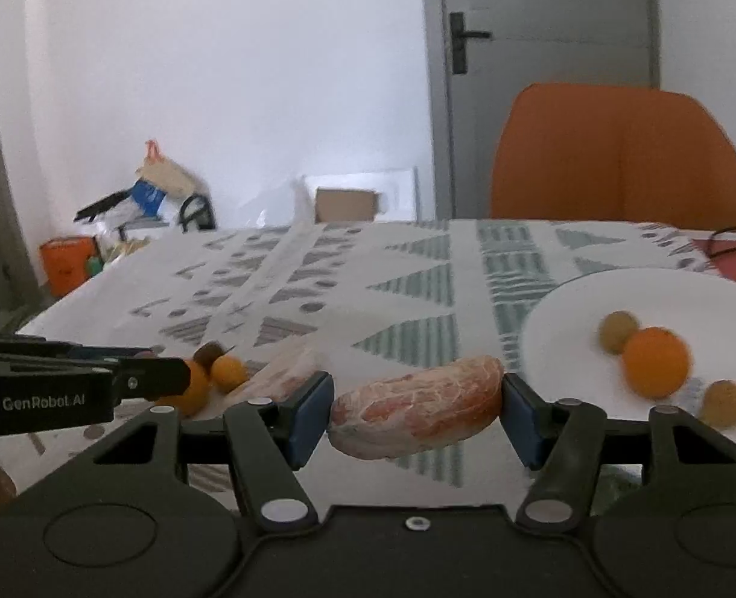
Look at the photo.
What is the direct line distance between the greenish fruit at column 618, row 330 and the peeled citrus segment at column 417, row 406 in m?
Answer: 0.19
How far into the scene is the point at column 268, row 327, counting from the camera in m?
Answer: 0.34
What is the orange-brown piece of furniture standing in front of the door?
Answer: A chair
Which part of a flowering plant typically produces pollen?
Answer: Pollen is typically produced in the anthers, which are part of the stamens.
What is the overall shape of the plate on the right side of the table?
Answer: Round
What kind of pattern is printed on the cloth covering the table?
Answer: The cloth has a geometric pattern that includes striped triangles.
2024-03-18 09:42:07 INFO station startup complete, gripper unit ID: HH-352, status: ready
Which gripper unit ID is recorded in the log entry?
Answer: HH-352
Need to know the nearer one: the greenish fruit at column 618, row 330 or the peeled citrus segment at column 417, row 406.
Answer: peeled citrus segment
